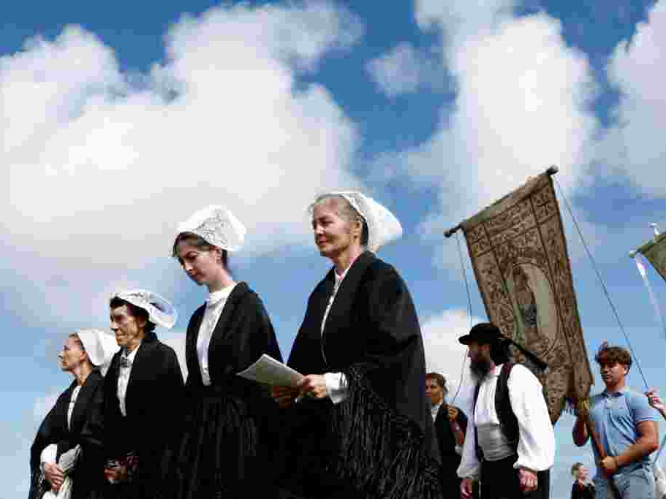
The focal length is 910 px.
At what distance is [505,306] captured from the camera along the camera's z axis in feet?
27.8

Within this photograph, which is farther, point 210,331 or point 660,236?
point 660,236

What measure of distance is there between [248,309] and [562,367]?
3939 mm

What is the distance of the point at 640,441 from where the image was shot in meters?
6.23

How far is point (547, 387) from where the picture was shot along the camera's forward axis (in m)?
7.67

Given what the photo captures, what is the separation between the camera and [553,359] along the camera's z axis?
7.81 metres

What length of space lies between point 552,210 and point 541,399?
3.14 metres

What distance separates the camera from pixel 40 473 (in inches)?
252

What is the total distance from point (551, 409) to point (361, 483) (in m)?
4.23

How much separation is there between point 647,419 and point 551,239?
7.30 feet

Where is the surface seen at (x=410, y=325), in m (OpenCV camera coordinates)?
(0.33, 0.33, 3.89)

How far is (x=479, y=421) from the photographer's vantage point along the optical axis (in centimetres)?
544

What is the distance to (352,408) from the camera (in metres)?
3.72

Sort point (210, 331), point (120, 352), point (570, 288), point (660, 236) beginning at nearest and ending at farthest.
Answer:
point (210, 331)
point (120, 352)
point (570, 288)
point (660, 236)

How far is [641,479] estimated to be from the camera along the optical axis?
617cm

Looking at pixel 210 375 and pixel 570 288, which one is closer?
pixel 210 375

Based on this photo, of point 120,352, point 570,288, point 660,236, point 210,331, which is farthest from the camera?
point 660,236

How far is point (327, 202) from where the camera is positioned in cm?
424

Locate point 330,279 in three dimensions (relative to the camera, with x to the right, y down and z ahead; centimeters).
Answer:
(-1, 14, 432)

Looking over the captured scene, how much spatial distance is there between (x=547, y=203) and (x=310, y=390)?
4.99 meters

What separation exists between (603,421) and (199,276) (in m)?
3.38

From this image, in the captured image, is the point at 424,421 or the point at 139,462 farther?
the point at 139,462

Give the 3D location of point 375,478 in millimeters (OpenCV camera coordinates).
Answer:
(172, 931, 3673)
